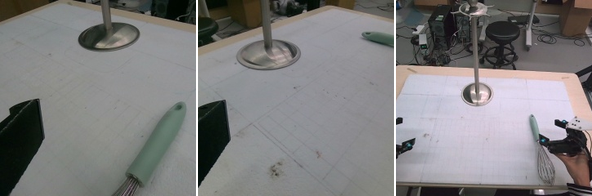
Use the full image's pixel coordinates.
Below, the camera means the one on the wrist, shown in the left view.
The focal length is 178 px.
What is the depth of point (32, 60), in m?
0.378
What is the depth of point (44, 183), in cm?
18.6
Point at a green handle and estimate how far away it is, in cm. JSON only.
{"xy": [159, 143], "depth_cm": 18.6}
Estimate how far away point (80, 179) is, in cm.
18.5
